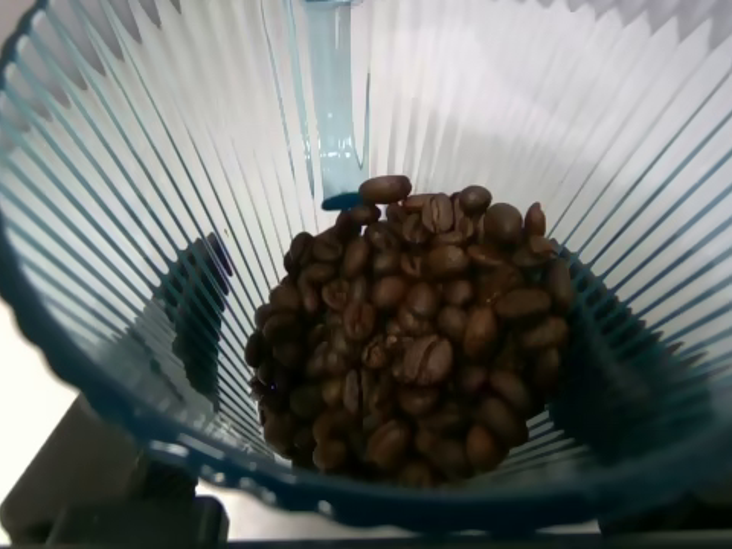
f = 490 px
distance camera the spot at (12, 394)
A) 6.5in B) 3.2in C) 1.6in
A
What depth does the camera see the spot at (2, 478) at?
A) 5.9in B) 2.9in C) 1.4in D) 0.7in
A
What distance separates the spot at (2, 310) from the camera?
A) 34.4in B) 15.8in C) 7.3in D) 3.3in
C
